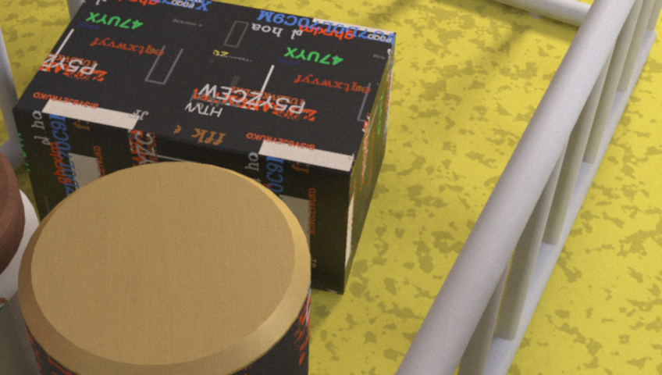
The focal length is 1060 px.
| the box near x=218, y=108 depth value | 370 mm. |
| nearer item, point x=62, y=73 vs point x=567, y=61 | Point x=567, y=61. |
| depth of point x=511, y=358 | 371 mm. |
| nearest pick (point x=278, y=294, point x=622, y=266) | Point x=278, y=294. |
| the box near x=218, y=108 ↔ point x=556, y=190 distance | 124 mm. |
